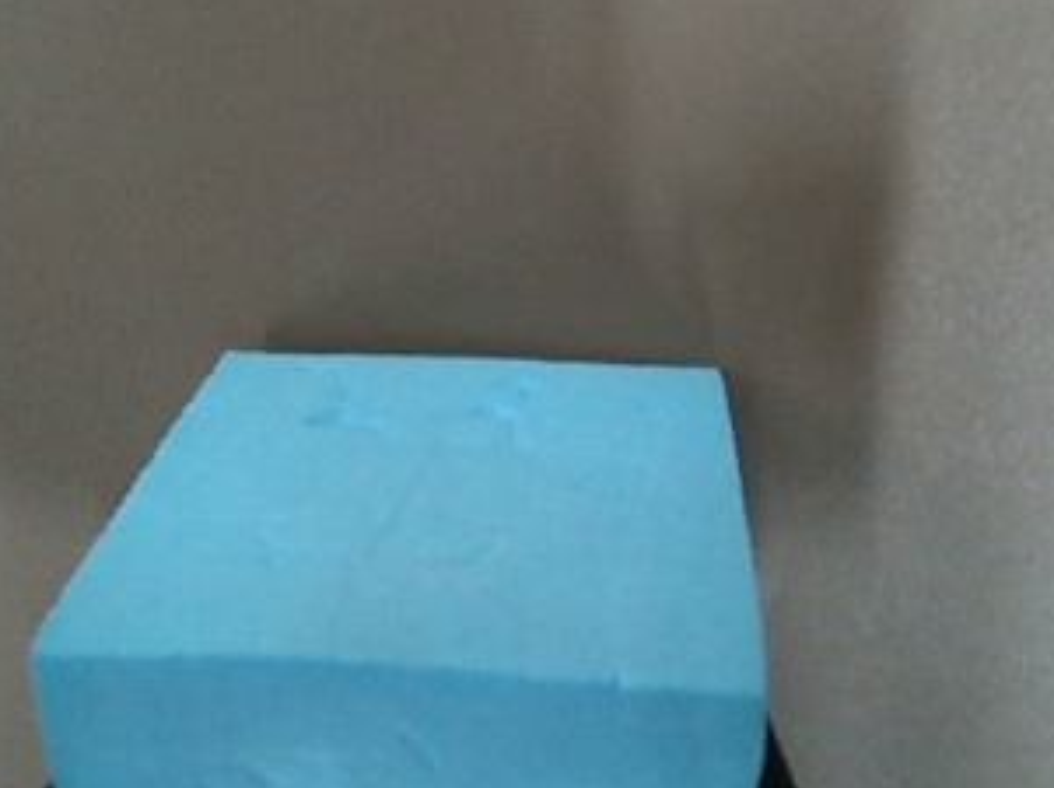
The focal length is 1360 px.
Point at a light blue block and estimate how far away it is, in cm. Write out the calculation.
Location: (404, 691)
Edges: (43, 728), (761, 728)
Apparent span = 761 − 43 = 718 px
Physical span ≈ 5.9 cm
Depth = focal length × physical span ÷ apparent span = 1360 × 5.9 ÷ 718 = 11.2 cm
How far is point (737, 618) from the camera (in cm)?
11.4
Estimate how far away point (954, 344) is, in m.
0.155
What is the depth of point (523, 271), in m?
0.160
